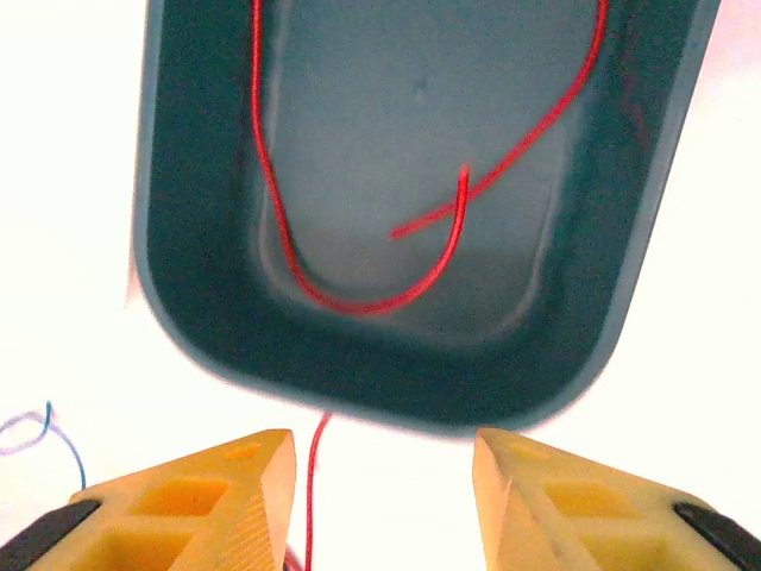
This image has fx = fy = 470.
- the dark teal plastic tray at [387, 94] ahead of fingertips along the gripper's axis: 14.7 centimetres
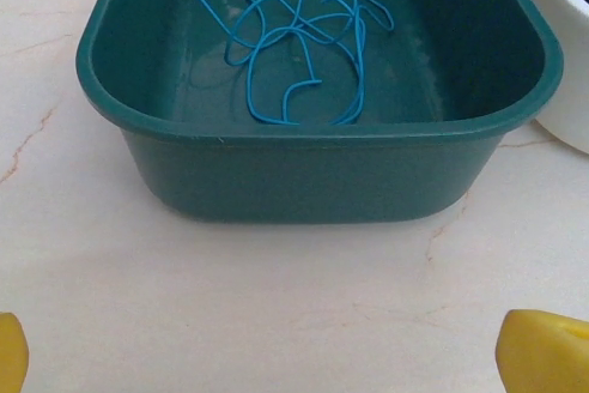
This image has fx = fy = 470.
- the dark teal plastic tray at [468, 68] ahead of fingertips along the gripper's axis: 13.5 centimetres
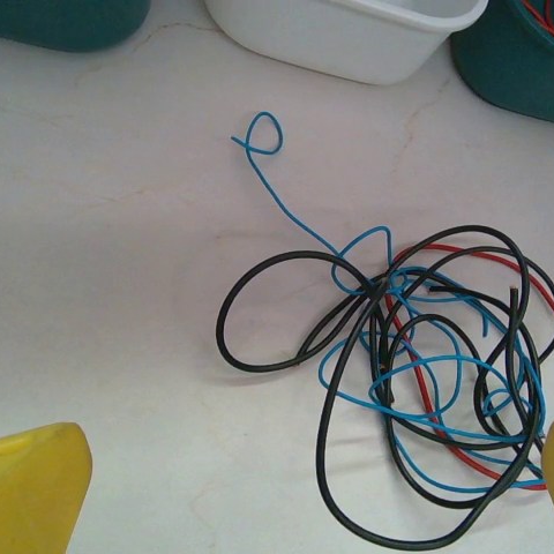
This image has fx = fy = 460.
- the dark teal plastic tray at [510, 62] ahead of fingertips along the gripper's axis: 24.2 centimetres
